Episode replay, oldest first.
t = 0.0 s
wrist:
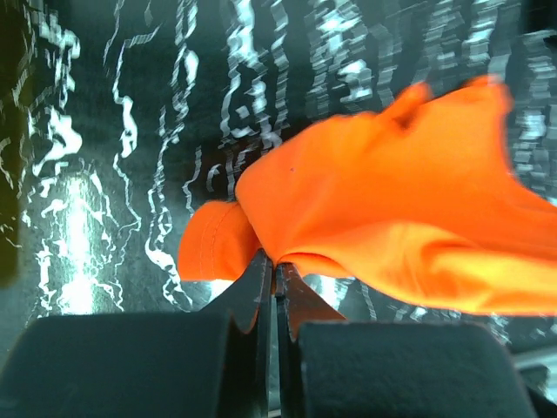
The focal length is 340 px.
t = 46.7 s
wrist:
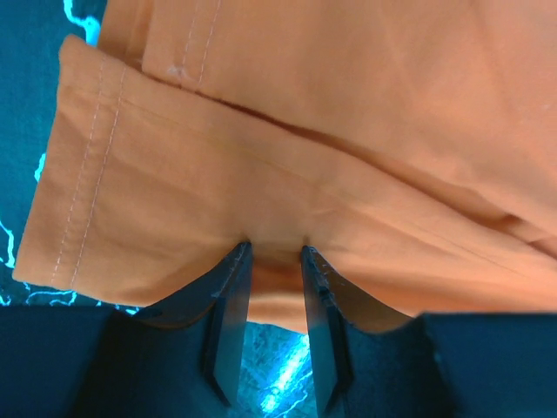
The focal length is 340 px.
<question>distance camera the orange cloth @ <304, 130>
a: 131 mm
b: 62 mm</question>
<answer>a</answer>
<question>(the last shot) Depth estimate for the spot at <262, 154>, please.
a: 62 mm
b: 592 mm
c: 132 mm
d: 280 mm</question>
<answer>c</answer>
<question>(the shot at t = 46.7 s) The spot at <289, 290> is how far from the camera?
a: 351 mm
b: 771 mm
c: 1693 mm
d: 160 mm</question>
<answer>d</answer>
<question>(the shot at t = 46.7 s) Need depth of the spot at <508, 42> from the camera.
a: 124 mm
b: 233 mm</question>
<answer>a</answer>
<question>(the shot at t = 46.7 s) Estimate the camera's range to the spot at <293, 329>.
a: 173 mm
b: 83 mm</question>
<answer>a</answer>
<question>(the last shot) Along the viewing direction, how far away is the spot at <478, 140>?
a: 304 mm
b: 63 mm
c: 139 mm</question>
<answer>c</answer>
